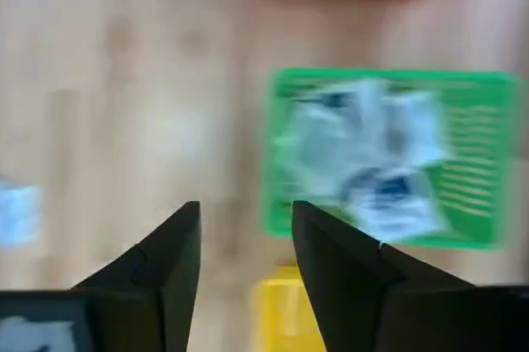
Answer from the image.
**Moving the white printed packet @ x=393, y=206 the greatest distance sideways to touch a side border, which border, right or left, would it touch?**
left

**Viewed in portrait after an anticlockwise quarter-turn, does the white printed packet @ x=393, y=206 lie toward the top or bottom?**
top

